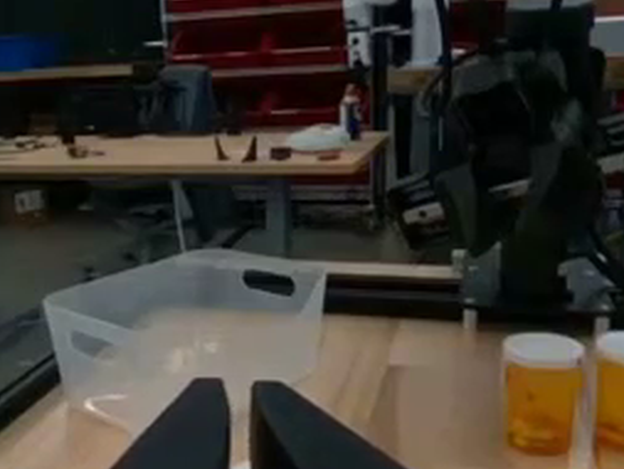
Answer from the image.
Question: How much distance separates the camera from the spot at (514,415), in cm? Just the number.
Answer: 53.3

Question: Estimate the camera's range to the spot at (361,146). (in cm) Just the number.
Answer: 278.3

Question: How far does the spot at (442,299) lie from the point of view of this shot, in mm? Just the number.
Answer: 790

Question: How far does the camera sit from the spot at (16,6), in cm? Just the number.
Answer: 549.4

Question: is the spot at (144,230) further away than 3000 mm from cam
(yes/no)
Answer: yes

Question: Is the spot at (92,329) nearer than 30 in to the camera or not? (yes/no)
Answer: yes

